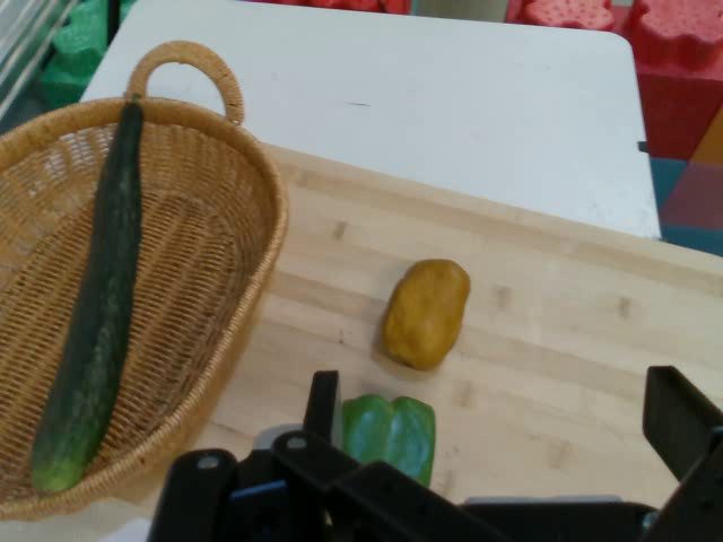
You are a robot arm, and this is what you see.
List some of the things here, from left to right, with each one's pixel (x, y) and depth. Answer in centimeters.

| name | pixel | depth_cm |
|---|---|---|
| dark green cucumber | [75, 421] | 41.1 |
| brown wicker basket | [216, 208] | 60.6 |
| green bell pepper | [400, 433] | 43.4 |
| brown potato | [423, 321] | 49.5 |
| red foam block | [688, 34] | 89.2 |
| red foam block | [696, 200] | 109.8 |

